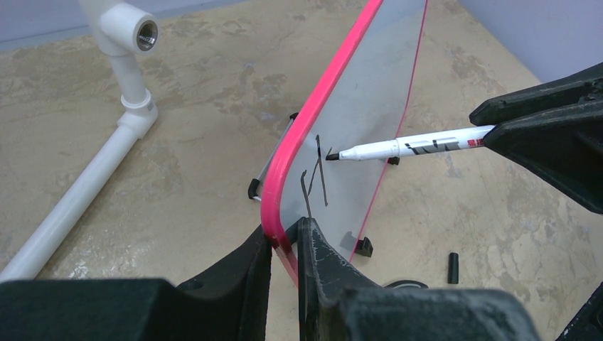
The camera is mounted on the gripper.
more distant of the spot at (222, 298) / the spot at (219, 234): The spot at (219, 234).
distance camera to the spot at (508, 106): 5.7 in.
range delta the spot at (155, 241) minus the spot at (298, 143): 9.2 in.
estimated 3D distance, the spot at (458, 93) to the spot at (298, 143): 21.7 in.
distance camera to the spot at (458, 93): 22.2 in.
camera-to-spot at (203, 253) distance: 13.8 in.
